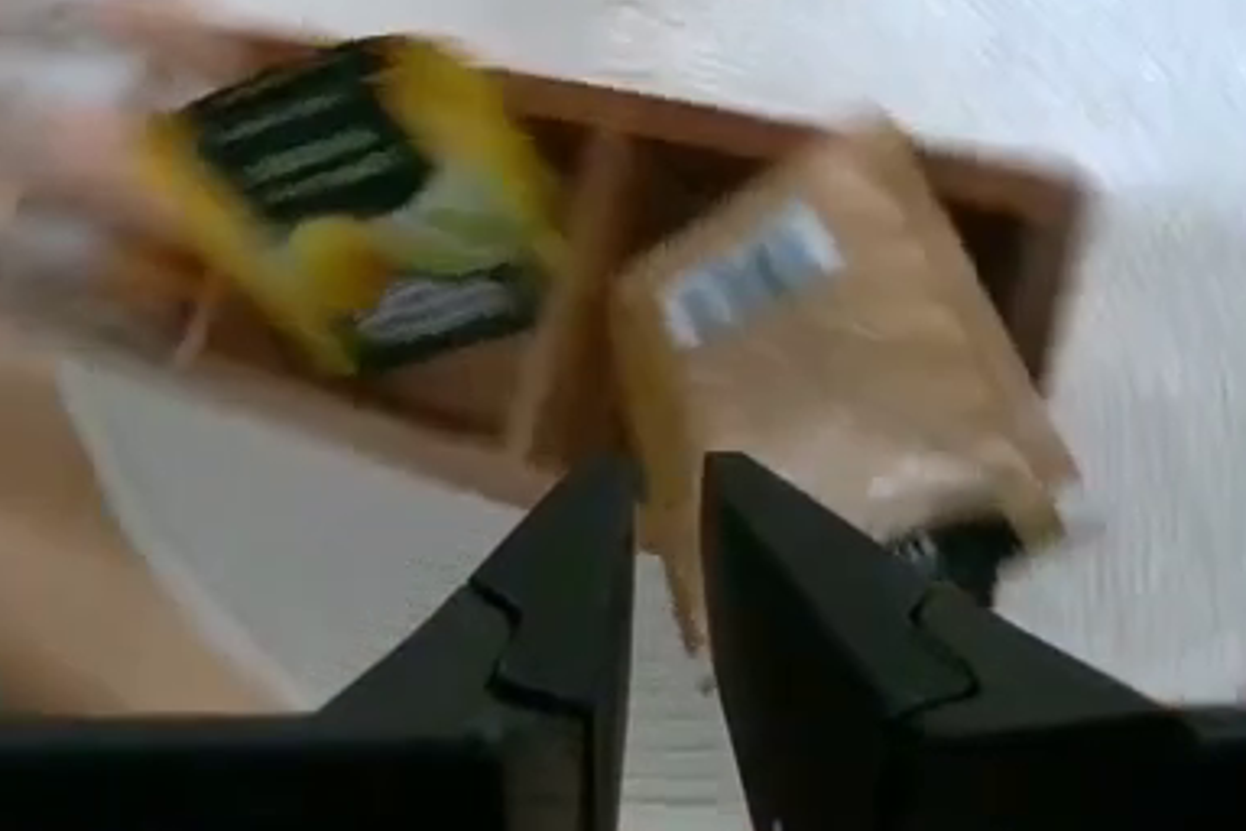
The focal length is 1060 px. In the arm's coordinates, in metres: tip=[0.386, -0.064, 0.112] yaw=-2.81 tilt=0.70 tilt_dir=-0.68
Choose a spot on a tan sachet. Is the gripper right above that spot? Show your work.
Tan sachet: at (838, 342)
Where the gripper would land: (866, 517)
Error right in the image ≈ 0.008 m, ignoring height (the point only appears left of the landing spot because of the viewpoint)
Error up in the image ≈ 0.024 m
Image right, in the arm's axes = (cos(yaw), sin(yaw)) = (cos(-2.81), sin(-2.81)) = (-0.946, -0.326)
Image up, in the arm's axes = (-sin(yaw), cos(yaw)) = (0.326, -0.946)
Move = error right * image right + error up * image up = 0.008 * (-0.946, -0.326) + 0.024 * (0.326, -0.946) = (0.000, -0.025) m
Target = tip + move = (0.386, -0.064) + (0.000, -0.025) = (0.386, -0.089) m
Length of the move = sqrt(0.000^2 + (-0.025)^2) = 0.025 m
Lined up (within 0.02 m)? 0.025 >= 0.02, so no
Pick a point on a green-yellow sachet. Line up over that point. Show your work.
Green-yellow sachet: at (352, 196)
Where the gripper would land: (866, 517)
Error right in the image ≈ -0.080 m
Error up in the image ≈ 0.058 m
Image right, in the arm's axes = (cos(yaw), sin(yaw)) = (cos(-2.81), sin(-2.81)) = (-0.946, -0.326)
Image up, in the arm's axes = (-sin(yaw), cos(yaw)) = (0.326, -0.946)
Move = error right * image right + error up * image up = -0.080 * (-0.946, -0.326) + 0.058 * (0.326, -0.946) = (0.095, -0.029) m
Target = tip + move = (0.386, -0.064) + (0.095, -0.029) = (0.481, -0.093) m
Length of the move = sqrt(0.095^2 + (-0.029)^2) = 0.099 m
Lined up before the move (within 0.02 m)? 0.099 >= 0.02, so no
